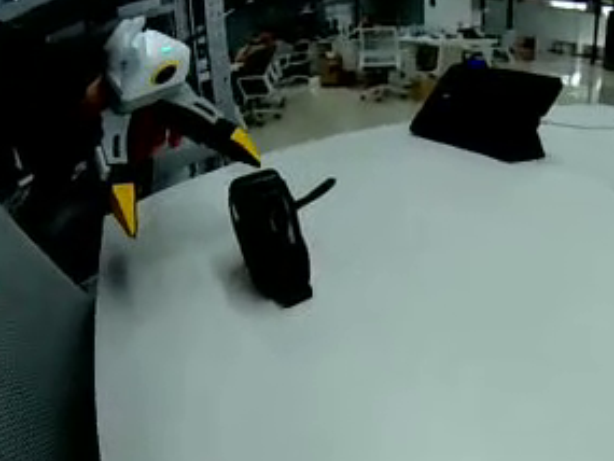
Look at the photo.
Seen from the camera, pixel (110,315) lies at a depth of 39 cm.
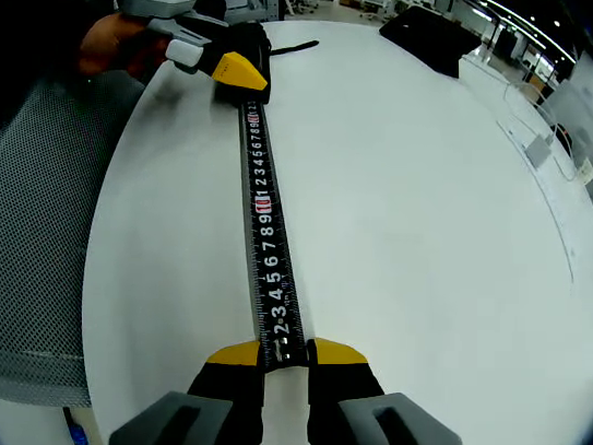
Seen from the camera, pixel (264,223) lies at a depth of 14 cm.
